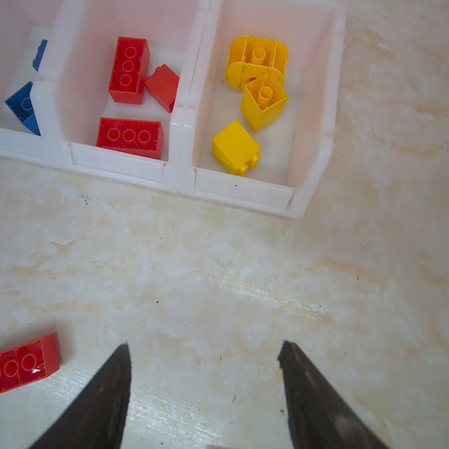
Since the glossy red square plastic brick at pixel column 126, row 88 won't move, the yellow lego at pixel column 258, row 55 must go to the left in the image to meet it.
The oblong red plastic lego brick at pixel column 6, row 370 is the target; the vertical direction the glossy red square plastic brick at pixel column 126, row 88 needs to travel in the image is down.
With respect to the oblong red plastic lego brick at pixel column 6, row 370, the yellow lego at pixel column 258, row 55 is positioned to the right in the frame.
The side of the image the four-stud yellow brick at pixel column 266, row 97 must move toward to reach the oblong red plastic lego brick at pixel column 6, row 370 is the left.
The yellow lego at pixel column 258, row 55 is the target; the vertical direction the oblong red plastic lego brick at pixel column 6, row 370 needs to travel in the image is up.
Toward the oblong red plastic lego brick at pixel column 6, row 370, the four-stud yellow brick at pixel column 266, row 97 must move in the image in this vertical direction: down.
